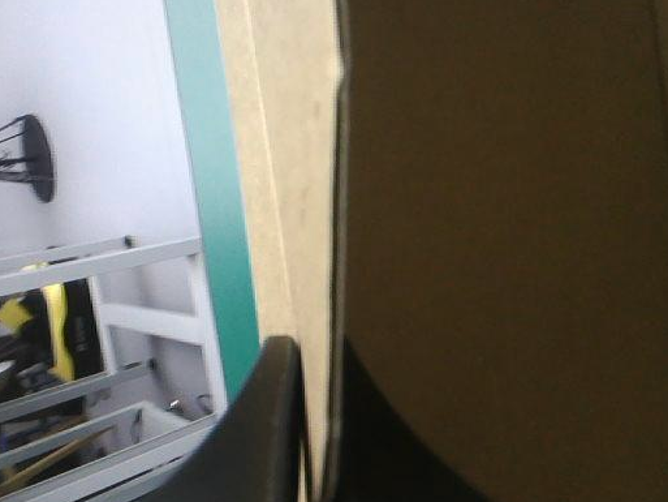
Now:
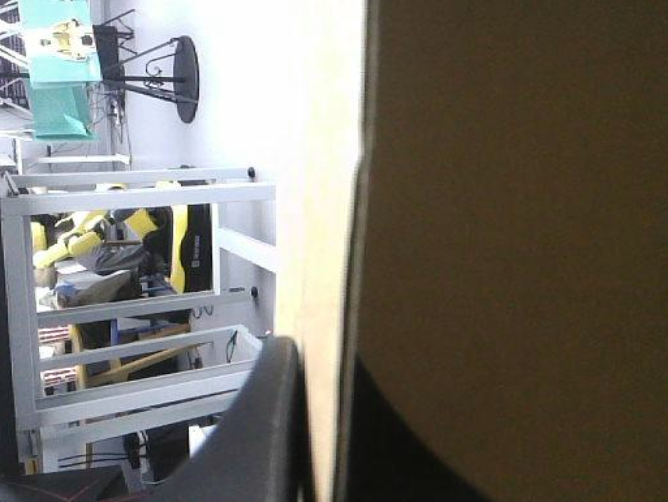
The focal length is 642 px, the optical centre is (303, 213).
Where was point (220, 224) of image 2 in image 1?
[103, 299]
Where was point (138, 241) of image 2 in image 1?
[11, 336]
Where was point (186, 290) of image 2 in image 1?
[76, 376]
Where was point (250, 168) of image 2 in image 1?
[126, 237]
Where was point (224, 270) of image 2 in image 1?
[115, 347]
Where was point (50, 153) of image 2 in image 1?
out of view
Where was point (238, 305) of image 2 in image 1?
[137, 381]
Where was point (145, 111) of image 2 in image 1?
out of view
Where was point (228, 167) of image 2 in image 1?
[101, 240]
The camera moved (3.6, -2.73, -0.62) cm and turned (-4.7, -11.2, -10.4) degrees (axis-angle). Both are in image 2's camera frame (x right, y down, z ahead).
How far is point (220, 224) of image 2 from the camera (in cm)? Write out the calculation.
In image 1: (103, 299)
Lens distortion: small
Without the rotation = (103, 299) rotated by (4.7, 11.2, 10.4) degrees = (228, 219)
Shift in x = 228 - 220 = 8 px, too small to triangulate
Estimated depth: about 295.4 cm
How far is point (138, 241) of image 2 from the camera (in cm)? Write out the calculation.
In image 1: (11, 336)
Lens distortion: small
Without the rotation = (11, 336) rotated by (4.7, 11.2, 10.4) degrees = (142, 236)
Shift in y = 236 - 241 = -5 px, too small to triangulate
Estimated depth: about 341.1 cm
